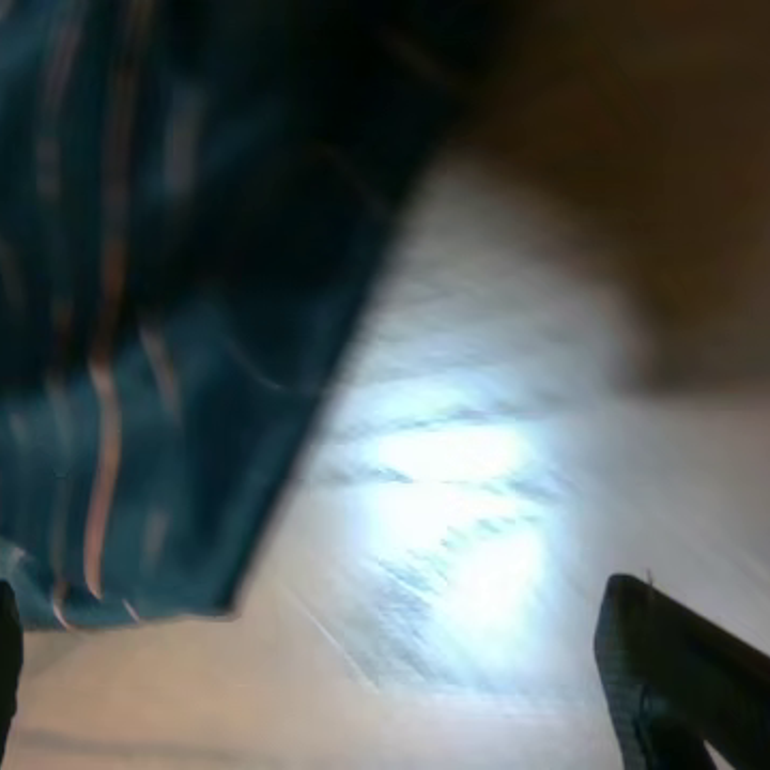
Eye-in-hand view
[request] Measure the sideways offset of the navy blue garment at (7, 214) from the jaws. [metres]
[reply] Just about 0.062 m to the left.
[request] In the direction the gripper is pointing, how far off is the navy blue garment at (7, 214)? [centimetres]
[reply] Something like 7.4 cm.
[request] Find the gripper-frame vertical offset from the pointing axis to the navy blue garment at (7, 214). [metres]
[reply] It's 0.043 m up in the gripper's frame.
